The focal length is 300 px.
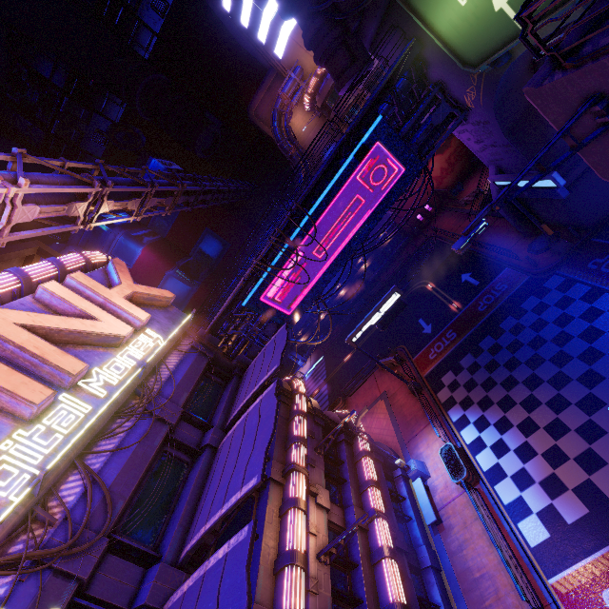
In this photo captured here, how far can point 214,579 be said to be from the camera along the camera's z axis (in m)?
6.09

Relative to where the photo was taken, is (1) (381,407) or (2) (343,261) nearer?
(2) (343,261)

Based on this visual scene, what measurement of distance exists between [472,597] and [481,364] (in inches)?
475

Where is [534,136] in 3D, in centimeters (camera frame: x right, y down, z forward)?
(1338, -978, 1773)

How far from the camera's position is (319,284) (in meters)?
21.5

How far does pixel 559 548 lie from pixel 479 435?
19.4 ft

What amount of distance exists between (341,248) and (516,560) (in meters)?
17.5

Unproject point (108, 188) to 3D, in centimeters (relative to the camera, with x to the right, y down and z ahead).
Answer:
(-984, -579, 1524)

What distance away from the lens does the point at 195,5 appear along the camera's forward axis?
58031mm

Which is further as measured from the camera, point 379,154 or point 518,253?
point 518,253

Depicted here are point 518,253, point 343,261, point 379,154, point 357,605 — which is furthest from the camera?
point 518,253

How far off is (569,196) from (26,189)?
2718 cm

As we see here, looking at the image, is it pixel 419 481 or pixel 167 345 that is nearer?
pixel 167 345

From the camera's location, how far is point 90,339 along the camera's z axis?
1079 cm

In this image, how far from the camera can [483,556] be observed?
13.7 meters

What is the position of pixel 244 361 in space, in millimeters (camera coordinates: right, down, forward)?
(-3643, 3414, 18359)

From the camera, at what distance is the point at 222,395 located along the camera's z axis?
15.6 meters

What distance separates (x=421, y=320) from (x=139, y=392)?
82.3 feet

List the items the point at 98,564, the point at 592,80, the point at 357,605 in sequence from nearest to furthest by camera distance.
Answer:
the point at 592,80 → the point at 98,564 → the point at 357,605

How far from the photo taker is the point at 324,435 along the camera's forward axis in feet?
60.1

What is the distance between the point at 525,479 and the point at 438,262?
23.3 m

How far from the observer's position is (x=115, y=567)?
315 inches

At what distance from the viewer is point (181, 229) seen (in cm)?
5438
